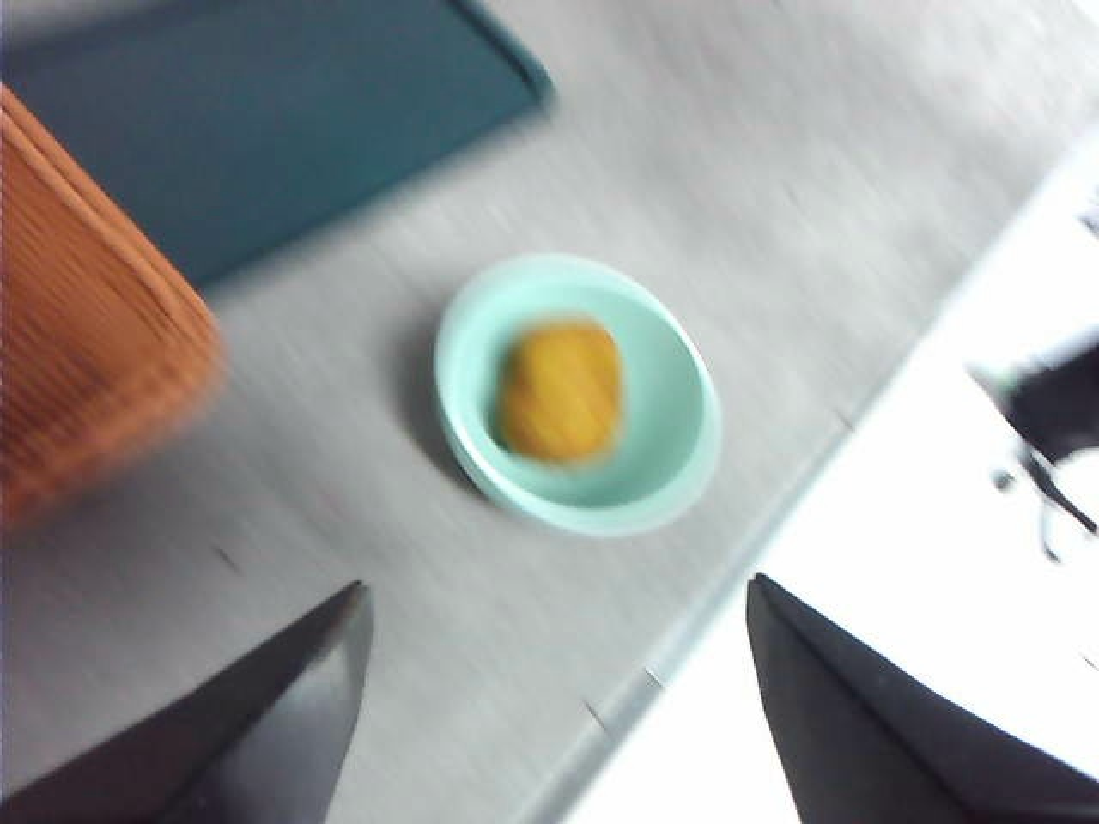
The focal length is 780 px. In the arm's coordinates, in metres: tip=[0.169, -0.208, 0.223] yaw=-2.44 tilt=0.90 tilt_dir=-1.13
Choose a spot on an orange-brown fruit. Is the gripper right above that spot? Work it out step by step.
Orange-brown fruit: at (562, 381)
Spot straight below the gripper: (399, 743)
Gap right in the picture ≈ 0.048 m
Gap up in the picture ≈ 0.137 m
Picture right, in the arm's axes = (cos(yaw), sin(yaw)) = (cos(-2.44), sin(-2.44)) = (-0.764, -0.645)
Picture up, in the arm's axes = (-sin(yaw), cos(yaw)) = (0.645, -0.764)
Move = gap right × picture right + gap up × picture up = 0.048 × (-0.764, -0.645) + 0.137 × (0.645, -0.764) = (0.052, -0.136) m
Target = tip + move = (0.169, -0.208) + (0.052, -0.136) = (0.221, -0.344) m
Distance to move = √(0.052² + (-0.136)²) = 0.146 m
Lined up (within 0.02 m)? 0.146 ≥ 0.02, so no
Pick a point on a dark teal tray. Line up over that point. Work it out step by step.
Dark teal tray: at (234, 121)
Spot straight below the gripper: (399, 743)
Gap right in the picture ≈ -0.107 m
Gap up in the picture ≈ 0.267 m
Picture right, in the arm's axes = (cos(yaw), sin(yaw)) = (cos(-2.44), sin(-2.44)) = (-0.764, -0.645)
Picture up, in the arm's axes = (-sin(yaw), cos(yaw)) = (0.645, -0.764)
Move = gap right × picture right + gap up × picture up = -0.107 × (-0.764, -0.645) + 0.267 × (0.645, -0.764) = (0.254, -0.135) m
Target = tip + move = (0.169, -0.208) + (0.254, -0.135) = (0.423, -0.343) m
Distance to move = √(0.254² + (-0.135)²) = 0.288 m
Lined up to begin with (within 0.02 m)? 0.288 ≥ 0.02, so no
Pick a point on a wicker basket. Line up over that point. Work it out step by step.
Wicker basket: at (109, 339)
Spot straight below the gripper: (399, 743)
Gap right in the picture ≈ -0.123 m
Gap up in the picture ≈ 0.127 m
Picture right, in the arm's axes = (cos(yaw), sin(yaw)) = (cos(-2.44), sin(-2.44)) = (-0.764, -0.645)
Picture up, in the arm's axes = (-sin(yaw), cos(yaw)) = (0.645, -0.764)
Move = gap right × picture right + gap up × picture up = -0.123 × (-0.764, -0.645) + 0.127 × (0.645, -0.764) = (0.176, -0.018) m
Target = tip + move = (0.169, -0.208) + (0.176, -0.018) = (0.345, -0.226) m
Distance to move = √(0.176² + (-0.018)²) = 0.177 m
Lined up to begin with (within 0.02 m)? 0.177 ≥ 0.02, so no
